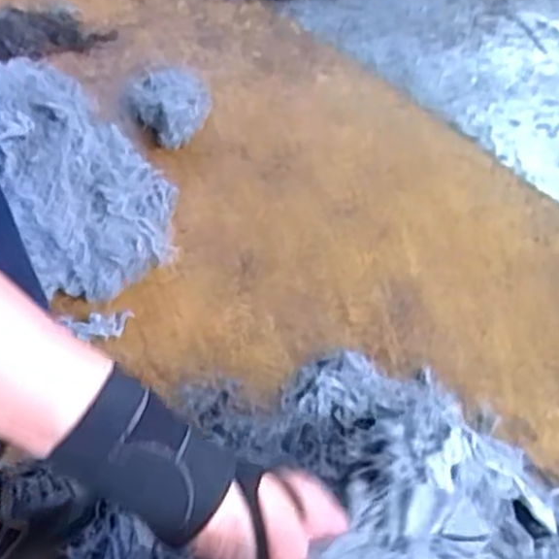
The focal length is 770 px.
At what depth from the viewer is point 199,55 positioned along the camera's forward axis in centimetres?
140.4

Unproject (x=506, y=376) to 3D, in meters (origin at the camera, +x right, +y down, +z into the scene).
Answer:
(0.252, 0.104, 0.914)

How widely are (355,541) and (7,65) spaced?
1.11 meters

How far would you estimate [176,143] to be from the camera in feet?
3.87

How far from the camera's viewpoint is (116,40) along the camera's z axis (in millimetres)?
1416

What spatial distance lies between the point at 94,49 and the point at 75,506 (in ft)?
3.06

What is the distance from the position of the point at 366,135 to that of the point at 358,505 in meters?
0.78

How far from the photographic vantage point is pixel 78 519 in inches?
29.72

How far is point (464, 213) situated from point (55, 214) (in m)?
0.54

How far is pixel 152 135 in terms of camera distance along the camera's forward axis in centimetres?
119.1

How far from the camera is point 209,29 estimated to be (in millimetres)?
1444

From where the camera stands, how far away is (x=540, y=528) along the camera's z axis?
0.71 metres

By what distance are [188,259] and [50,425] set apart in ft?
2.19

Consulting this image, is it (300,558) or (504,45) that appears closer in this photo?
(300,558)

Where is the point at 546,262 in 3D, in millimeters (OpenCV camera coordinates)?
(334, -25, 1010)

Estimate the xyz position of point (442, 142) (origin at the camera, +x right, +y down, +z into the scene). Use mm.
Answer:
(242, -207, 1157)

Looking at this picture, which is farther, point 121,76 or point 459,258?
point 121,76

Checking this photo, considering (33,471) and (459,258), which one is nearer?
(33,471)

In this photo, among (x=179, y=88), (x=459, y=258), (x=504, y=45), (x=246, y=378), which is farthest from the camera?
(x=504, y=45)

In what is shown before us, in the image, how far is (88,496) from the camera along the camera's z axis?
2.460 ft

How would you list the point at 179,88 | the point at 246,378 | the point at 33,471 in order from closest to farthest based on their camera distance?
the point at 33,471 → the point at 246,378 → the point at 179,88

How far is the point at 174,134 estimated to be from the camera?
45.93 inches

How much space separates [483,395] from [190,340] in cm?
34.1
